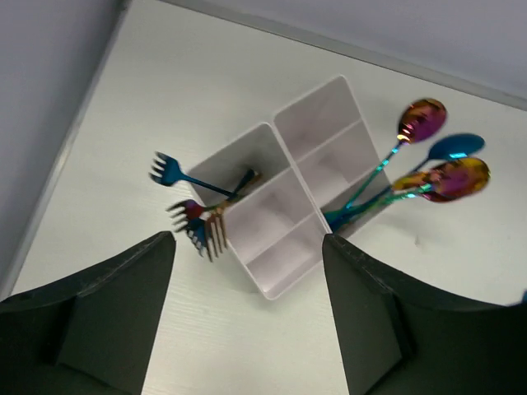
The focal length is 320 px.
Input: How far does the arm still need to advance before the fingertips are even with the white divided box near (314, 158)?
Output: Close to 174 mm.
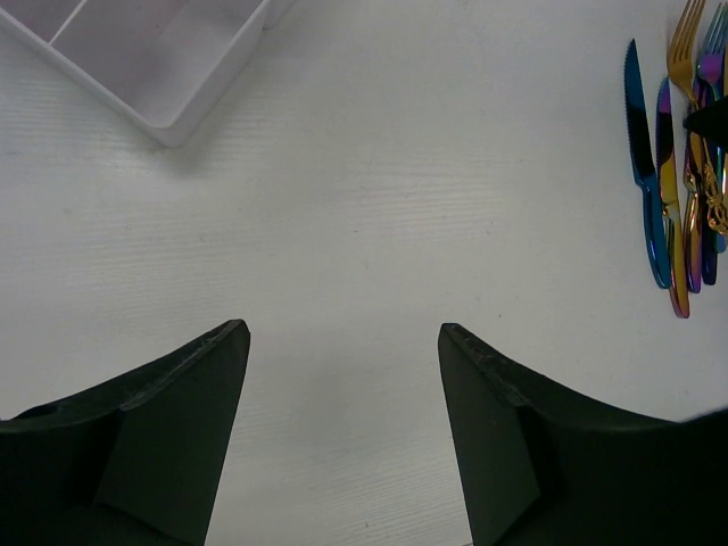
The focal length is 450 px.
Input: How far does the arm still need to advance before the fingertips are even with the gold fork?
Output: Close to 297 mm.
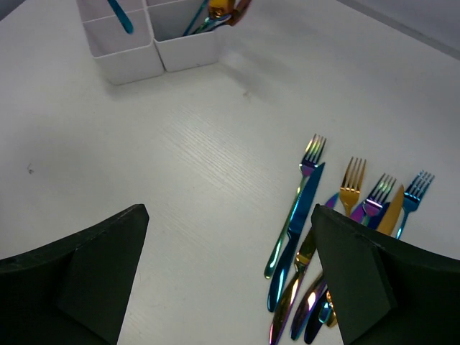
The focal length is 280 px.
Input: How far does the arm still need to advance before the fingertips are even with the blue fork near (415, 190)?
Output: Close to 155 mm.
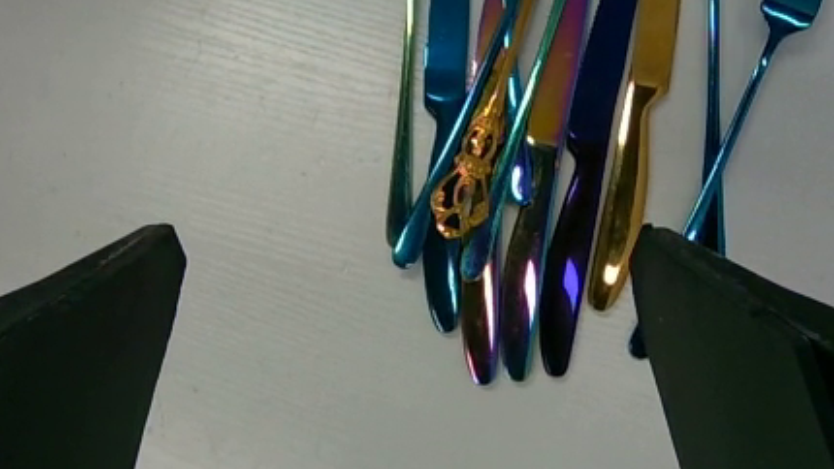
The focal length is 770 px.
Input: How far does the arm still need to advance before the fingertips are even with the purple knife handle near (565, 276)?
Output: Close to 90 mm.
